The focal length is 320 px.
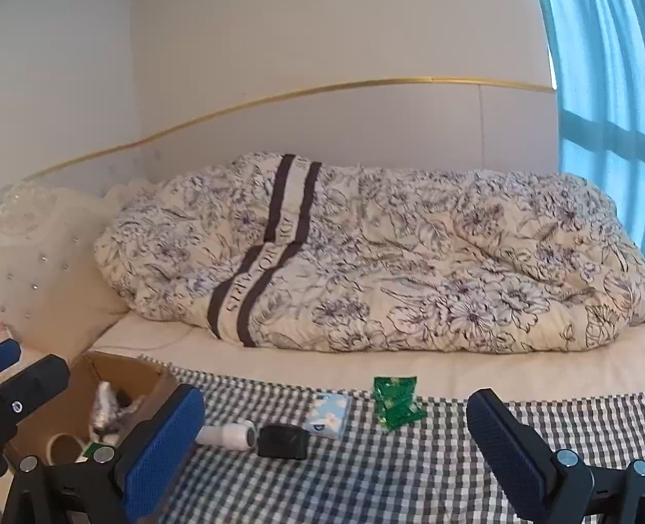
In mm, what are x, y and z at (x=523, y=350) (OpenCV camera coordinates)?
(358, 150, 466)

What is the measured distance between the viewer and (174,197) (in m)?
0.943

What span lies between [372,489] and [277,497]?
0.123 m

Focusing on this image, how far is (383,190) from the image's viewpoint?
2.975 feet

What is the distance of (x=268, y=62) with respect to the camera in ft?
3.862

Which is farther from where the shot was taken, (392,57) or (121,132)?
(121,132)

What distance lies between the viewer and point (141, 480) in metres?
0.056

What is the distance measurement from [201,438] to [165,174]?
60.21 inches

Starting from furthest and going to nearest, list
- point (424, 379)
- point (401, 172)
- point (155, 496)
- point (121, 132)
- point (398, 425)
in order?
point (121, 132) > point (401, 172) > point (424, 379) > point (398, 425) > point (155, 496)

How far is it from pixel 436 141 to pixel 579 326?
0.897 meters

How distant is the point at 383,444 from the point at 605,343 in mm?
466

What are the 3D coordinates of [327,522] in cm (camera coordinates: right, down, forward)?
(0.2, 30.5, 28.0)

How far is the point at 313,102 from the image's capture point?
46.95 inches

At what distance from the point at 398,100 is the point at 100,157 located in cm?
144.4

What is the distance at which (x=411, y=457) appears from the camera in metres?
0.349

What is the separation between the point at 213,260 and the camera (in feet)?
2.878

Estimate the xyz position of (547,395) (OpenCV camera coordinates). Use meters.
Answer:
(0.358, 0.202, 0.375)

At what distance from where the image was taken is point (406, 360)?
0.538 meters

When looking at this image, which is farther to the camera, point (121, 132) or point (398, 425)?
point (121, 132)

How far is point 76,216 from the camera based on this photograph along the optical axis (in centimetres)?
109.3

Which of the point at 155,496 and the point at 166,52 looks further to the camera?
the point at 166,52

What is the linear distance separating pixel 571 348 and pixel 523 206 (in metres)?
0.372

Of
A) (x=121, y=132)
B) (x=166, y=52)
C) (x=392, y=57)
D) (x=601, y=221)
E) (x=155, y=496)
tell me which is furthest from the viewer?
(x=121, y=132)
